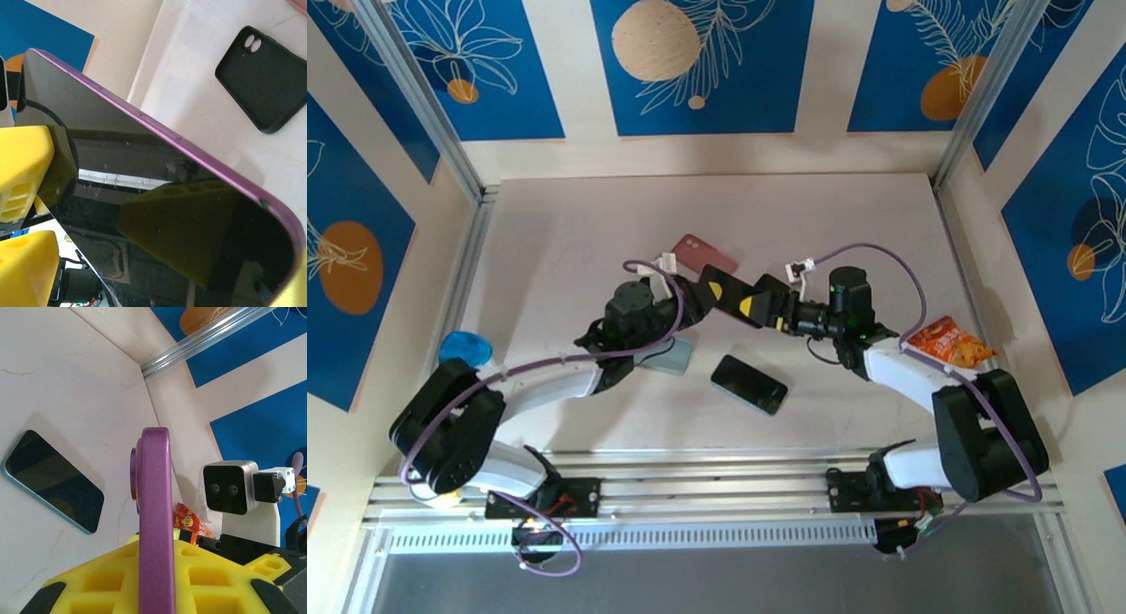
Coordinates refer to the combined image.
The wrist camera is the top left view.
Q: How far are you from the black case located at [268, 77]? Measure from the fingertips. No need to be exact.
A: 248 millimetres.
